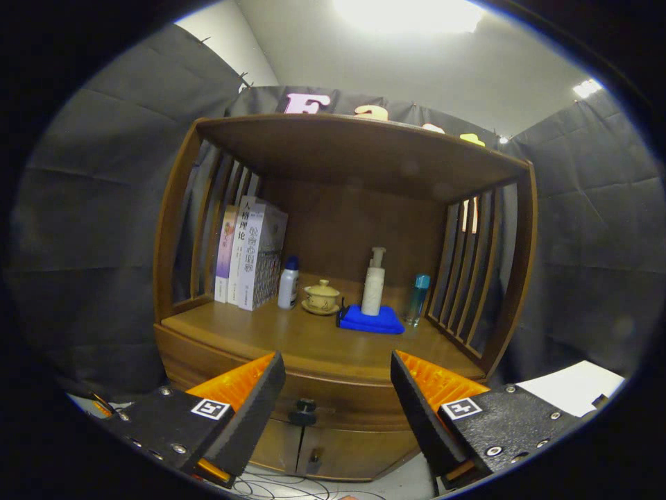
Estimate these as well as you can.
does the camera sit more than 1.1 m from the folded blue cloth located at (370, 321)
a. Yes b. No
b
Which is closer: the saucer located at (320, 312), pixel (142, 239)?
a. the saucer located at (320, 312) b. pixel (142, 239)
a
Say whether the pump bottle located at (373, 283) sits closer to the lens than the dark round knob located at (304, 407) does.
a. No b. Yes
a
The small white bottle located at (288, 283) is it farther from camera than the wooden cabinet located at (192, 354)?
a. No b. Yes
b
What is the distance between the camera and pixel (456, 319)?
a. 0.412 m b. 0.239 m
a
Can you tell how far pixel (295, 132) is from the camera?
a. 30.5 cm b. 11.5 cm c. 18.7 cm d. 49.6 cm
a
